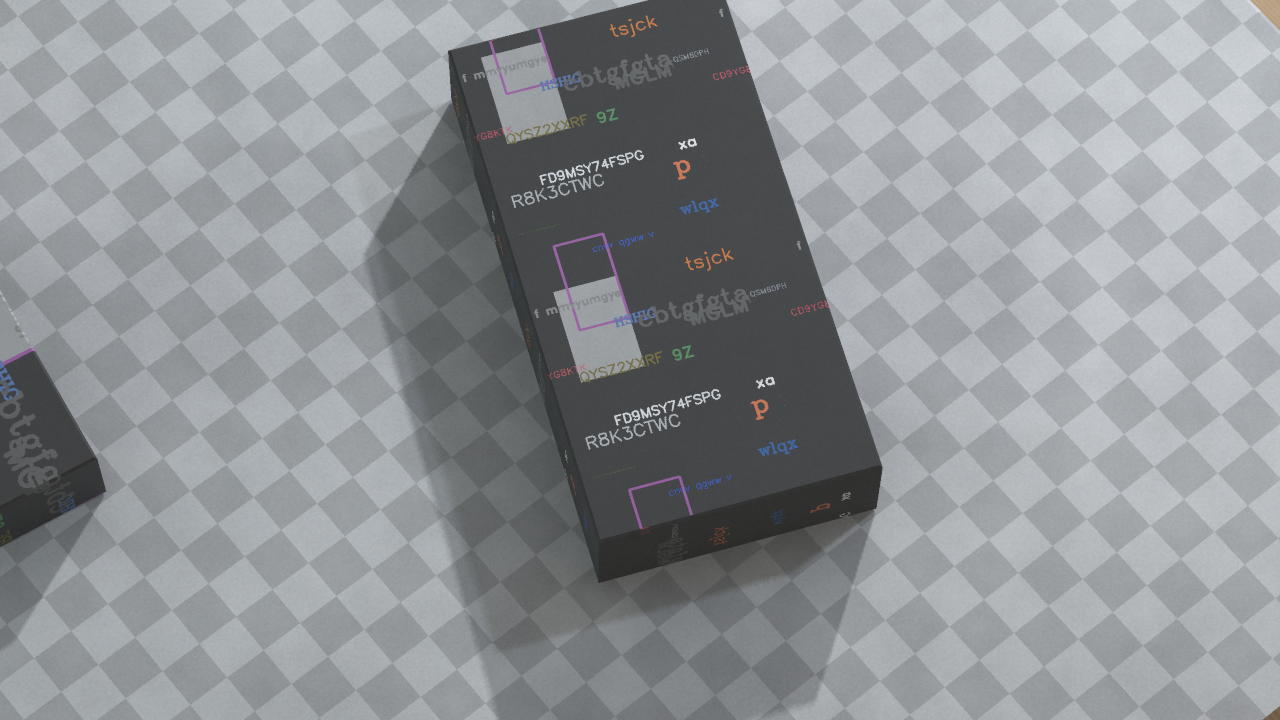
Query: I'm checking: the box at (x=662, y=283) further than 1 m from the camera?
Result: yes
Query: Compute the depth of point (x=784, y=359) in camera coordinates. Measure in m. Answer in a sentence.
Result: Its depth is about 1.37 m.
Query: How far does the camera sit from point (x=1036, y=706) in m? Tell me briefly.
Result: About 1.36 m.
